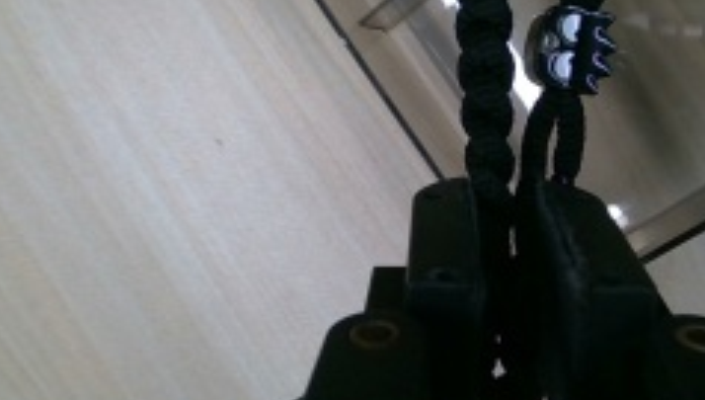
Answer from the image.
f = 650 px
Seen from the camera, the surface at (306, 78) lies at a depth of 0.175 m.
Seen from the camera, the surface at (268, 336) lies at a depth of 0.183 m.
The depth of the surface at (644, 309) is 0.067 m.
